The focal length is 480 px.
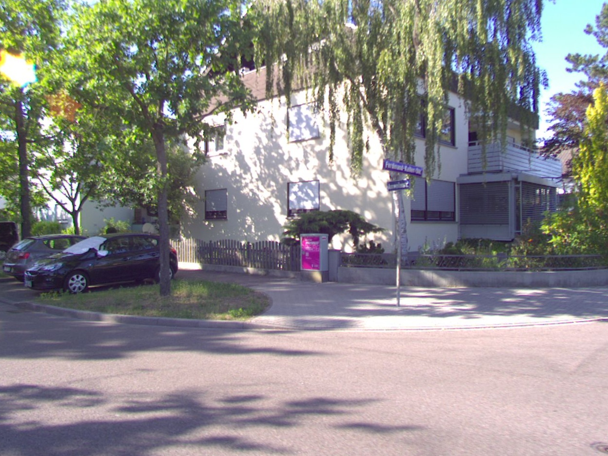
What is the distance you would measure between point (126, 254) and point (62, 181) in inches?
630

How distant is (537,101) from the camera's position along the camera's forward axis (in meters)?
11.2

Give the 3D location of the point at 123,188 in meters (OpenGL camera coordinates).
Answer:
(-7.06, 1.49, -18.64)

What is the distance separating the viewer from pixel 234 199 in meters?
20.0

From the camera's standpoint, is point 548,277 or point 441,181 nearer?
point 548,277

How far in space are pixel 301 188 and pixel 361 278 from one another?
6040 millimetres

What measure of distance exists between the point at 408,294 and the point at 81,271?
315 inches

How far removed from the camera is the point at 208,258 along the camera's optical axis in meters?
18.1

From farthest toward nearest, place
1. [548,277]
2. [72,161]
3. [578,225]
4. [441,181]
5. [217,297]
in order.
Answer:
1. [72,161]
2. [441,181]
3. [578,225]
4. [548,277]
5. [217,297]

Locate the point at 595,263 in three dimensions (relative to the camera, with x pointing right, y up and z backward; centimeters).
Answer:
(714, -85, -1210)

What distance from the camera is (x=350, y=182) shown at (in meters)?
16.1

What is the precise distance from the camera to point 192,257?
17090 millimetres

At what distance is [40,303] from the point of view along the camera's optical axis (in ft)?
33.5

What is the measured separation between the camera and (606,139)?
575 inches

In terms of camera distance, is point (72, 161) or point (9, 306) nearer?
point (9, 306)

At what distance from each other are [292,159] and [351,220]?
503 centimetres

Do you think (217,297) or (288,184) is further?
(288,184)

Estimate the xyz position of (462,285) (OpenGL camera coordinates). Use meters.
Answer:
(3.72, -1.31, -11.54)

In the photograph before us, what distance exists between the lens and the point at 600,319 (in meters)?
8.43

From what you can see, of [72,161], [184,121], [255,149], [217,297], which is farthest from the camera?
[72,161]

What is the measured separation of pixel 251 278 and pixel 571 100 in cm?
1164

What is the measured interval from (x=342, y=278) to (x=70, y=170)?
20329mm

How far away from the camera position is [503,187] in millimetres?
17486
